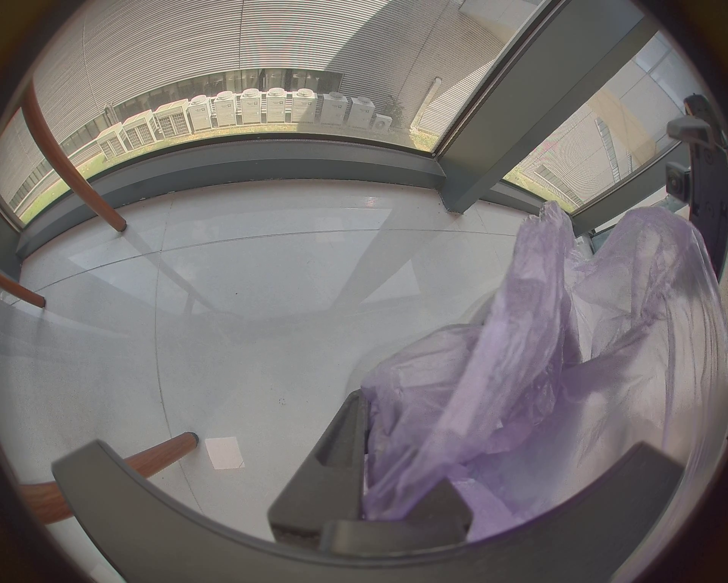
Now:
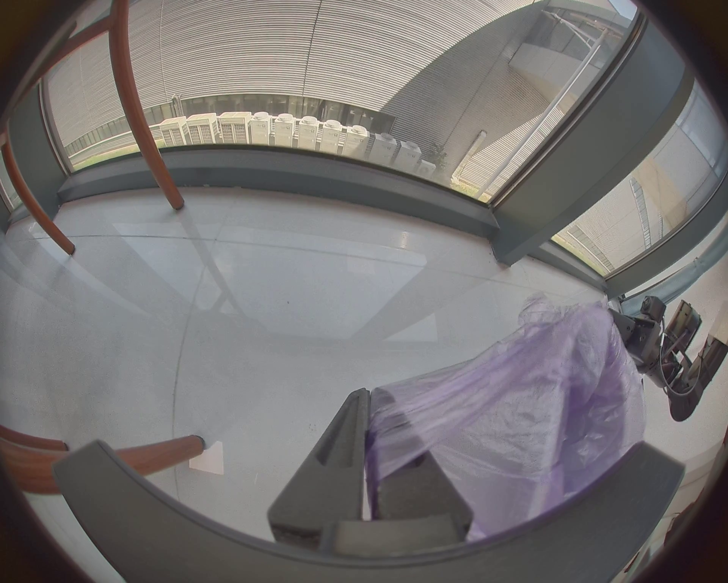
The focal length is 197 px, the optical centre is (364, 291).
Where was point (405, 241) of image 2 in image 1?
[354, 207]
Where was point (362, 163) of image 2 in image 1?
[301, 135]
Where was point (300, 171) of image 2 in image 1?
[234, 160]
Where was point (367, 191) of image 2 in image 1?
[304, 165]
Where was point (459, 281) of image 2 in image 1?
[410, 236]
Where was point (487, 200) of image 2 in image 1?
[431, 150]
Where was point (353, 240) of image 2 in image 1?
[298, 217]
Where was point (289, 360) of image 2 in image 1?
[258, 342]
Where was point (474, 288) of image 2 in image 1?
[427, 241]
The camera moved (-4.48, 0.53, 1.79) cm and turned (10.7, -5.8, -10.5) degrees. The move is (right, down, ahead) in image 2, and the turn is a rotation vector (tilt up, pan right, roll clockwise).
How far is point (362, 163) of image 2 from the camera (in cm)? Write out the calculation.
In image 1: (301, 135)
Lens distortion: too large to triangulate
Depth by eye ≈ 37.5 cm
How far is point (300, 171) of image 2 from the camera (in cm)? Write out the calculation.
In image 1: (234, 160)
Lens distortion: too large to triangulate
Depth by eye ≈ 32.0 cm
